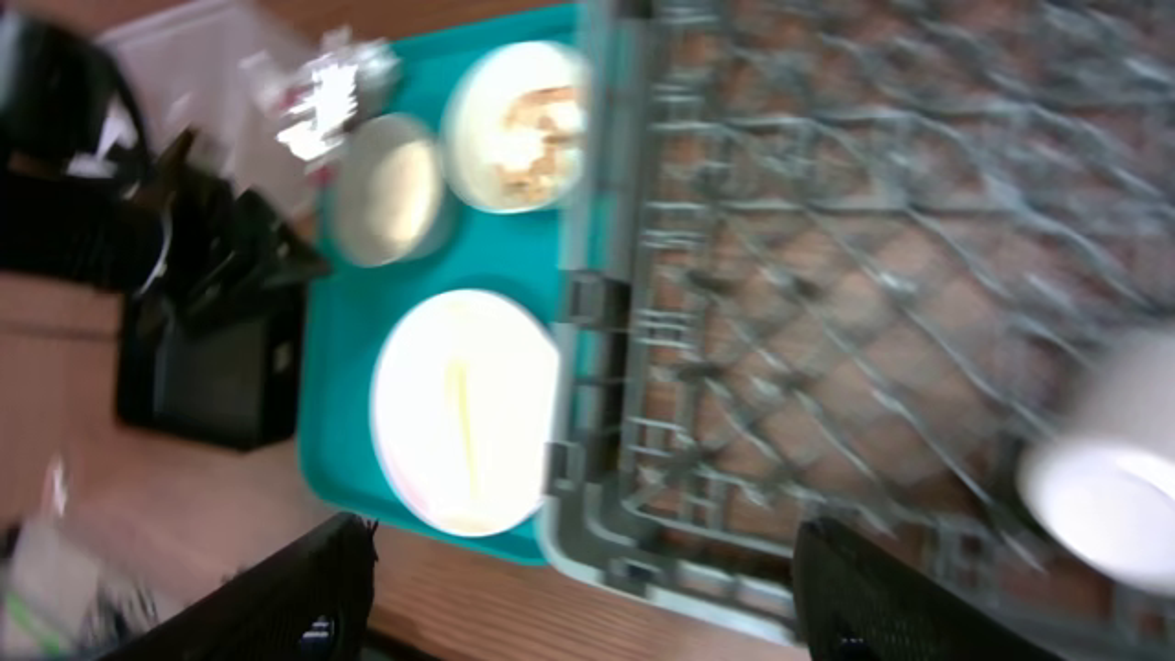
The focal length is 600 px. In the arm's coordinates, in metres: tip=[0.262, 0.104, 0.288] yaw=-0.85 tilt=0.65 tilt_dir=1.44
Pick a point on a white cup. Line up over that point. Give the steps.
White cup: pixel (1095, 474)
Spot straight below the gripper: (805, 405)
Offset right in the picture ≈ 0.109 m
Offset up in the picture ≈ -0.012 m
Picture right, in the arm's axes = (cos(yaw), sin(yaw)) = (cos(-0.85), sin(-0.85)) = (0.660, -0.751)
Picture up, in the arm's axes = (-sin(yaw), cos(yaw)) = (0.751, 0.660)
Move = offset right × picture right + offset up × picture up = 0.109 × (0.660, -0.751) + (-0.012) × (0.751, 0.660) = (0.063, -0.090) m
Goal = tip + move = (0.262, 0.104) + (0.063, -0.090) = (0.325, 0.014) m
Distance to move = √(0.063² + (-0.090)²) = 0.110 m
Lined up already (within 0.02 m)? 0.110 ≥ 0.02, so no
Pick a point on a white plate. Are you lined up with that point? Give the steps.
White plate: pixel (467, 366)
Spot straight below the gripper: (805, 405)
Offset right in the picture ≈ -0.253 m
Offset up in the picture ≈ 0.020 m
Picture right, in the arm's axes = (cos(yaw), sin(yaw)) = (cos(-0.85), sin(-0.85)) = (0.660, -0.751)
Picture up, in the arm's axes = (-sin(yaw), cos(yaw)) = (0.751, 0.660)
Move = offset right × picture right + offset up × picture up = -0.253 × (0.660, -0.751) + 0.020 × (0.751, 0.660) = (-0.152, 0.203) m
Goal = tip + move = (0.262, 0.104) + (-0.152, 0.203) = (0.110, 0.307) m
Distance to move = √((-0.152)² + 0.203²) = 0.254 m
Lined up (within 0.02 m)? 0.254 ≥ 0.02, so no
